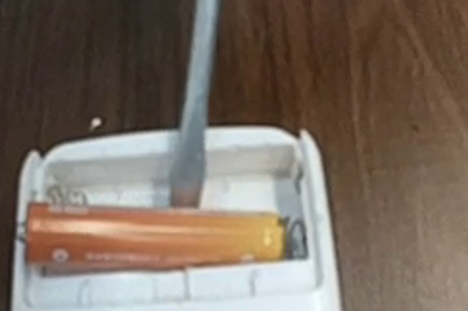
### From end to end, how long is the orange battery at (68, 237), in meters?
around 0.042 meters

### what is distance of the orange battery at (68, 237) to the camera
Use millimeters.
Somewhere near 103 millimeters.

